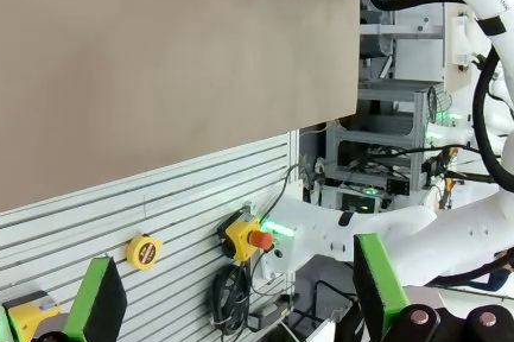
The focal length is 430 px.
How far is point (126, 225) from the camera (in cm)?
71.1
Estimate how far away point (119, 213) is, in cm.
69.7
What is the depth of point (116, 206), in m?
0.692
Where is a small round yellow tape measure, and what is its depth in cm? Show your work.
Location: (143, 251)
Endpoints: (135, 266), (150, 236)
Apparent size = √((150 − 135)² + (266 − 236)²) = 34 px
Actual size ≈ 5.8 cm
Distance = focal length × actual size ÷ apparent size = 430 × 5.8 ÷ 34 = 73.4 cm
